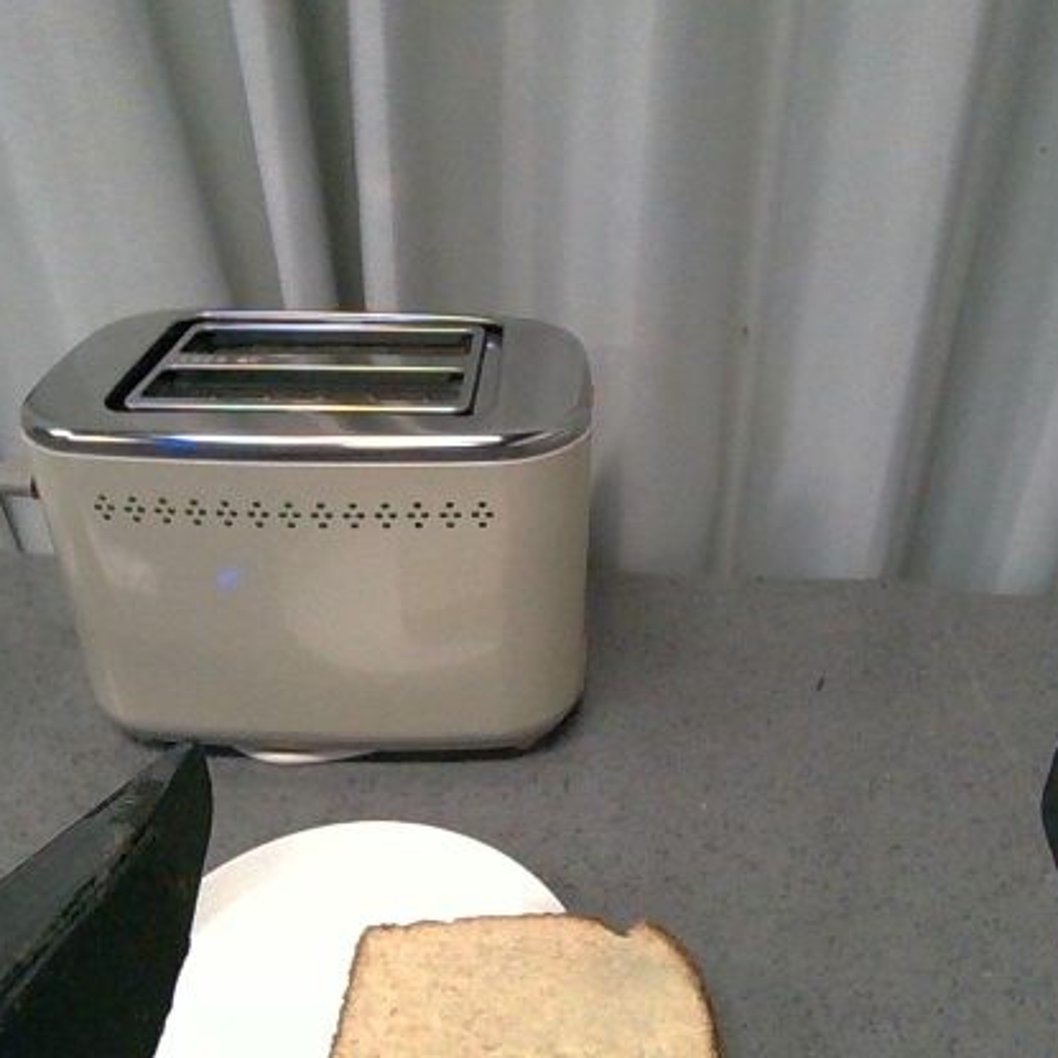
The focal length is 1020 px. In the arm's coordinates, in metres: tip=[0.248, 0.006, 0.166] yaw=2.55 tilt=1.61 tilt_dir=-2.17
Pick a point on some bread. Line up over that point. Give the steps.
Bread: at (531, 1026)
Where the gripper would land: below the picture
Gap right in the picture ≈ -0.012 m
Gap up in the picture ≈ 0.157 m
Picture right, in the arm's axes = (cos(yaw), sin(yaw)) = (cos(2.55), sin(2.55)) = (-0.830, 0.558)
Picture up, in the arm's axes = (-sin(yaw), cos(yaw)) = (-0.558, -0.830)
Move = gap right × picture right + gap up × picture up = -0.012 × (-0.830, 0.558) + 0.157 × (-0.558, -0.830) = (-0.078, -0.137) m
Goal = tip + move = (0.248, 0.006) + (-0.078, -0.137) = (0.170, -0.131) m
Distance to move = √((-0.078)² + (-0.137)²) = 0.158 m
Lined up already (within 0.02 m)? 0.158 ≥ 0.02, so no
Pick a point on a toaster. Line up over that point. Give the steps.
Toaster: at (322, 516)
Where the gripper would land: below the picture
Gap right in the picture ≈ -0.095 m
Gap up in the picture ≈ 0.303 m
Picture right, in the arm's axes = (cos(yaw), sin(yaw)) = (cos(2.55), sin(2.55)) = (-0.830, 0.558)
Picture up, in the arm's axes = (-sin(yaw), cos(yaw)) = (-0.558, -0.830)
Move = gap right × picture right + gap up × picture up = -0.095 × (-0.830, 0.558) + 0.303 × (-0.558, -0.830) = (-0.090, -0.304) m
Goal = tip + move = (0.248, 0.006) + (-0.090, -0.304) = (0.158, -0.298) m
Distance to move = √((-0.090)² + (-0.304)²) = 0.317 m
Lined up already (within 0.02 m)? 0.317 ≥ 0.02, so no
